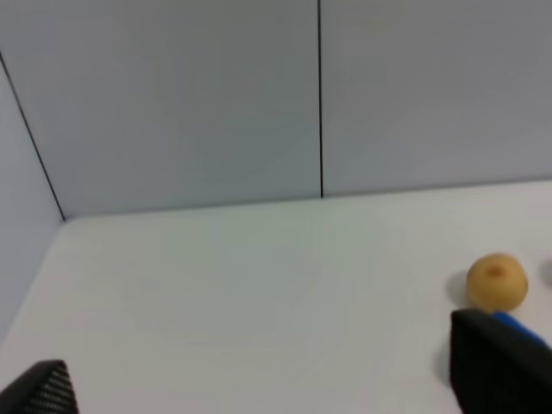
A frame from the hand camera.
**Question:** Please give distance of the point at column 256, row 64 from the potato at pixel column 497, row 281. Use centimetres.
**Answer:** Taking depth into account, the point at column 256, row 64 and the potato at pixel column 497, row 281 are 32.1 cm apart.

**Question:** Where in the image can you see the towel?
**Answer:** I can't see the towel here.

